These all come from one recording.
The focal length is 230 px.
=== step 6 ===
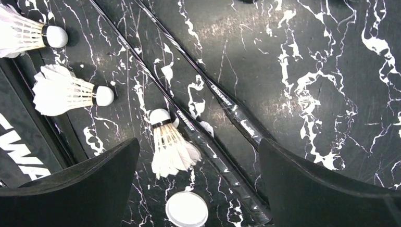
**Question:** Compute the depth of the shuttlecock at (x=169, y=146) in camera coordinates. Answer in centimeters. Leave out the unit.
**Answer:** 27.7

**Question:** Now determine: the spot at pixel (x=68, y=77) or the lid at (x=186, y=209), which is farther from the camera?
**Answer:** lid at (x=186, y=209)

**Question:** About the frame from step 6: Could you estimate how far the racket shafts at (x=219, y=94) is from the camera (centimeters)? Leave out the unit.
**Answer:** 26.8

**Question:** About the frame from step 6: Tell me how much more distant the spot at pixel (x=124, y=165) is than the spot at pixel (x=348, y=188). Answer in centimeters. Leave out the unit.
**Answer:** 5.4

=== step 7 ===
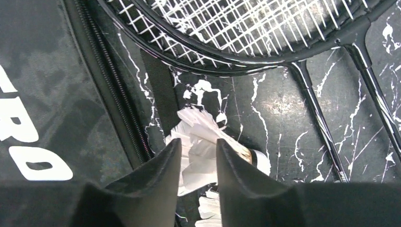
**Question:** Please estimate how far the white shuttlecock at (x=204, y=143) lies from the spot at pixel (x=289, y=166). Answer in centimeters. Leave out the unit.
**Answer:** 9.0

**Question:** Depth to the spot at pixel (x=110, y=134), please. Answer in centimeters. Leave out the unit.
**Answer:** 18.9

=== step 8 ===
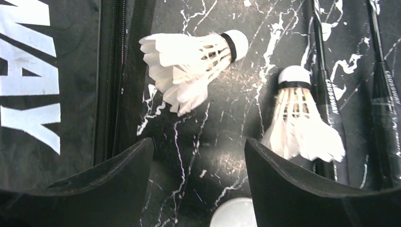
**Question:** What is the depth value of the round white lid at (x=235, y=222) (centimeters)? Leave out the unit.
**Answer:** 22.6

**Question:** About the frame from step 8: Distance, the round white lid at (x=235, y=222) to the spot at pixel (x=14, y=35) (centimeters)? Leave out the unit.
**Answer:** 26.4

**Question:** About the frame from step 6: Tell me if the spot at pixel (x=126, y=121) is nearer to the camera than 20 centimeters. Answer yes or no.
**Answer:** no

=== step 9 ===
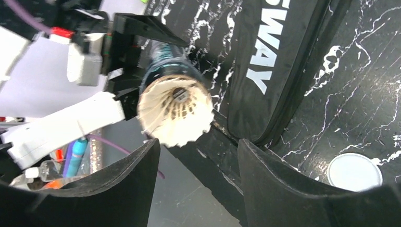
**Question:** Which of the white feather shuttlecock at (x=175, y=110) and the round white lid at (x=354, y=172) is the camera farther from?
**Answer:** round white lid

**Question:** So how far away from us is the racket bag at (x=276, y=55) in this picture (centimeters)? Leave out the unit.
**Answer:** 40.4

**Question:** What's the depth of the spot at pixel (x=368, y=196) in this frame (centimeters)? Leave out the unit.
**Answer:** 3.8

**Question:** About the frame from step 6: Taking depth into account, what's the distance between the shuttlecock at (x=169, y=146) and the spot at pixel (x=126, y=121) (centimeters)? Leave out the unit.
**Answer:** 8.8

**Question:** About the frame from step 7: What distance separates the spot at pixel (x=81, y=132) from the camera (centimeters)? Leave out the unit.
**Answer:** 19.0

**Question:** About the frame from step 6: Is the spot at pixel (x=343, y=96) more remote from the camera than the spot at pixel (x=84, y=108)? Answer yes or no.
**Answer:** no

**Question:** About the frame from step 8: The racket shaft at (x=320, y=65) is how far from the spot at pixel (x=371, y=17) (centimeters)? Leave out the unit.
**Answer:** 6.1

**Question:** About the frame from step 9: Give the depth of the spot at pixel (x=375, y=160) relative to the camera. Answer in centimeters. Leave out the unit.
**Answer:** 31.0

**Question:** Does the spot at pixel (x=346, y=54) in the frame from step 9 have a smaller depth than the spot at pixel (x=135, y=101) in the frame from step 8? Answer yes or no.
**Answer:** no

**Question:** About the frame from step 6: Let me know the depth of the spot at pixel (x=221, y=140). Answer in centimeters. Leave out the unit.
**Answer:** 31.0

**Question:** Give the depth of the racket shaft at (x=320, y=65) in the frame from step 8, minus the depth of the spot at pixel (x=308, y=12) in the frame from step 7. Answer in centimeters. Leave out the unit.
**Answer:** 5.9

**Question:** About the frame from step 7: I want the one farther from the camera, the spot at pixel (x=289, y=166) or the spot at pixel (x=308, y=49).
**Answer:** spot at pixel (x=289, y=166)

